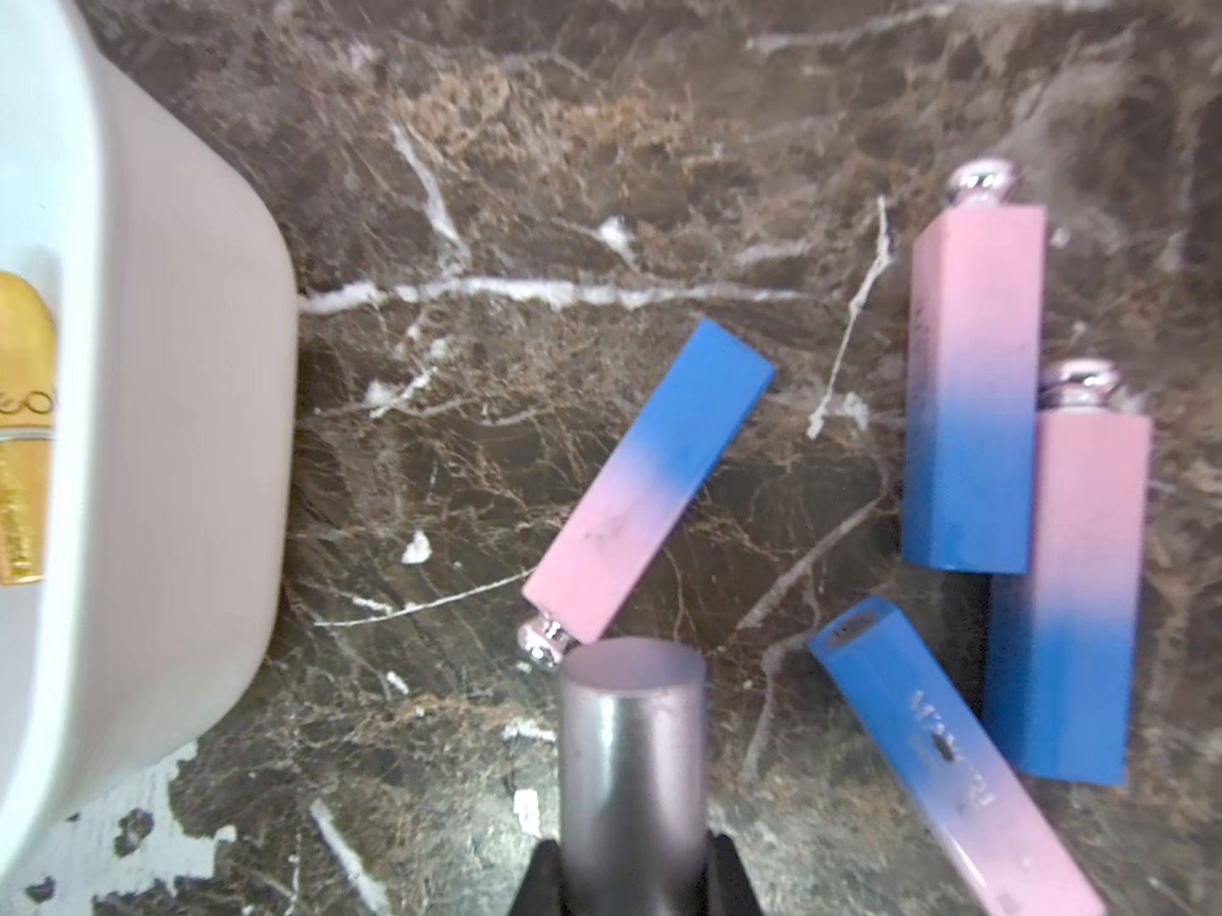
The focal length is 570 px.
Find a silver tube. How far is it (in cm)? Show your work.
Position in the image: (629, 683)
Edge pixels: (561, 822), (705, 820)
Size in pixels = √((705 - 561)² + (822 - 820)²) = 144 px
Physical size ≈ 2.0 cm
Distance from the camera = focal length × physical size / size in pixels = 570 × 2.0 / 144 = 7.9 cm
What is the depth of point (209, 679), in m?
0.124
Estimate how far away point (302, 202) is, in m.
0.152
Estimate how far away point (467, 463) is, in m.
0.148
